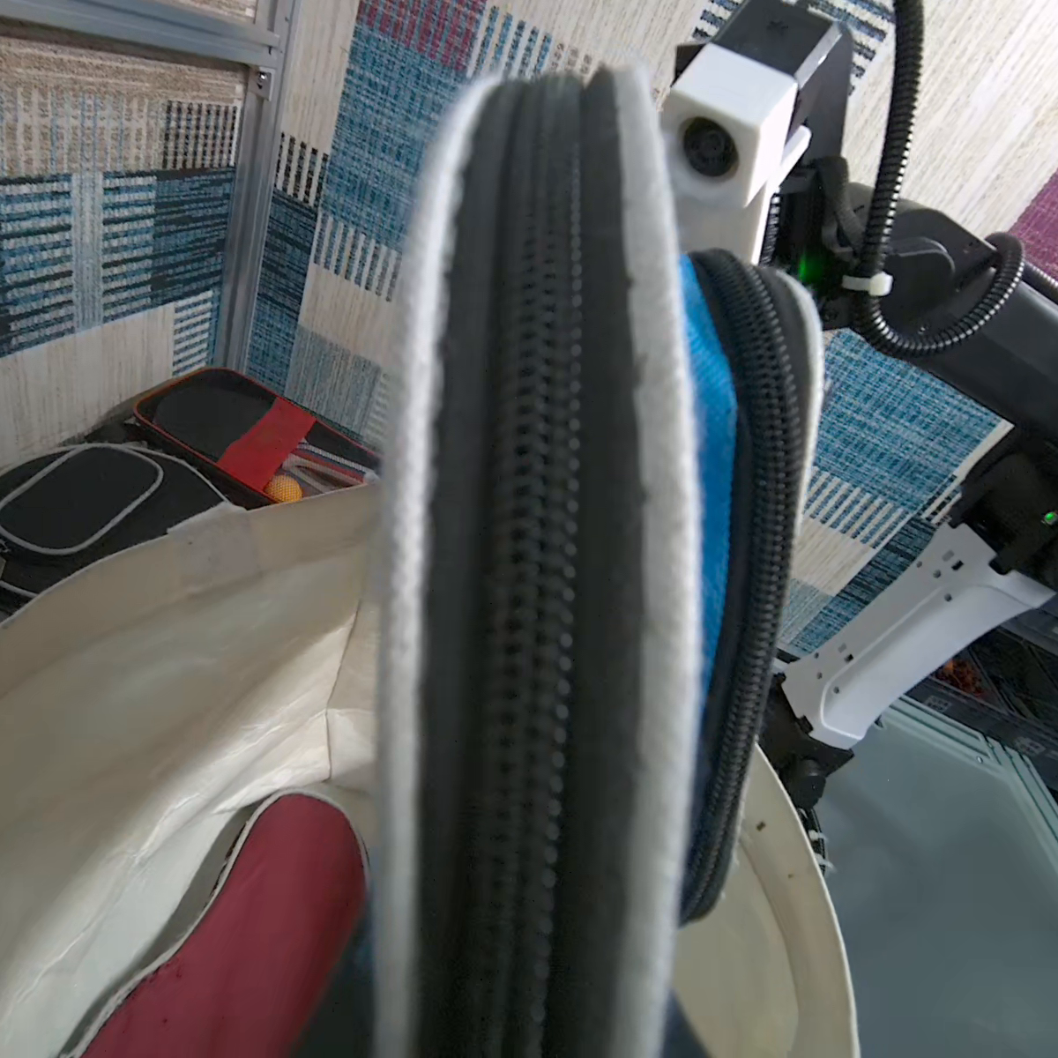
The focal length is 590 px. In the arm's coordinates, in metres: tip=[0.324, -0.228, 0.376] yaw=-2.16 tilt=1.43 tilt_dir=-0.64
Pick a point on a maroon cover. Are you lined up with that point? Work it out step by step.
Maroon cover: at (245, 917)
Going straight down, the gripper lands: below the image
Gap right in the image ≈ -0.044 m
Gap up in the image ≈ 0.092 m
Image right, in the arm's axes = (cos(yaw), sin(yaw)) = (cos(-2.16), sin(-2.16)) = (-0.556, -0.831)
Image up, in the arm's axes = (-sin(yaw), cos(yaw)) = (0.831, -0.556)
Move = gap right × image right + gap up × image up = -0.044 × (-0.556, -0.831) + 0.092 × (0.831, -0.556) = (0.101, -0.015) m
Target = tip + move = (0.324, -0.228) + (0.101, -0.015) = (0.425, -0.243) m
Length of the move = √(0.101² + (-0.015)²) = 0.102 m
Lined up (within 0.02 m)? 0.102 ≥ 0.02, so no
